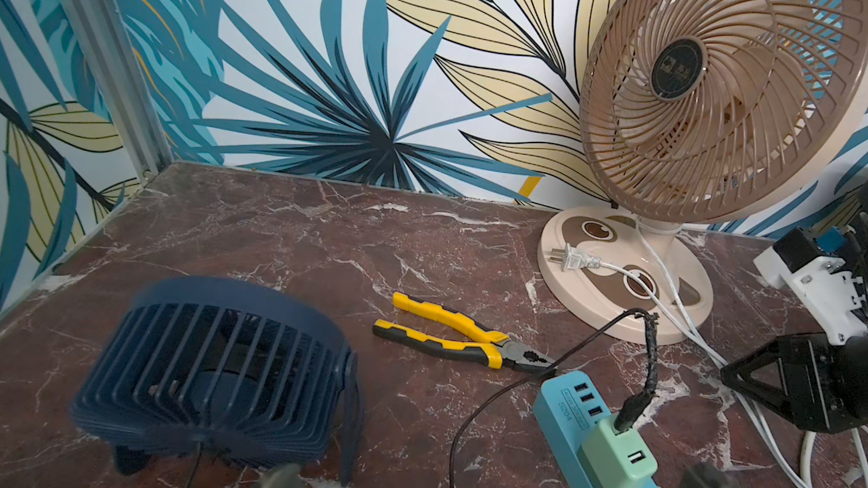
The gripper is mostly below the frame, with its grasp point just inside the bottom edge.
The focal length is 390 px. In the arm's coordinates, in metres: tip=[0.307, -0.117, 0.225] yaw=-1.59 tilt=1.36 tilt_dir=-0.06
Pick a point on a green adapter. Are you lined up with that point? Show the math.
Green adapter: pixel (616, 457)
Where the gripper would land, going straight down: below the image
Gap right in the image ~ 0.113 m
Gap up in the image ~ 0.079 m
Image right, in the arm's axes = (cos(yaw), sin(yaw)) = (cos(-1.59), sin(-1.59)) = (-0.019, -1.000)
Image up, in the arm's axes = (-sin(yaw), cos(yaw)) = (1.000, -0.019)
Move = gap right * image right + gap up * image up = 0.113 * (-0.019, -1.000) + 0.079 * (1.000, -0.019) = (0.077, -0.115) m
Goal = tip + move = (0.307, -0.117) + (0.077, -0.115) = (0.384, -0.232) m
Length of the move = sqrt(0.077**2 + (-0.115)**2) = 0.138 m
Lined up (within 0.02 m)? 0.138 >= 0.02, so no
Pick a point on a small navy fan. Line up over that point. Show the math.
Small navy fan: pixel (214, 380)
Where the gripper would land, going straight down: below the image
Gap right in the image ~ -0.117 m
Gap up in the image ~ 0.070 m
Image right, in the arm's axes = (cos(yaw), sin(yaw)) = (cos(-1.59), sin(-1.59)) = (-0.019, -1.000)
Image up, in the arm's axes = (-sin(yaw), cos(yaw)) = (1.000, -0.019)
Move = gap right * image right + gap up * image up = -0.117 * (-0.019, -1.000) + 0.070 * (1.000, -0.019) = (0.072, 0.116) m
Goal = tip + move = (0.307, -0.117) + (0.072, 0.116) = (0.379, -0.001) m
Length of the move = sqrt(0.072**2 + 0.116**2) = 0.137 m
Lined up already (within 0.02 m)? 0.137 >= 0.02, so no
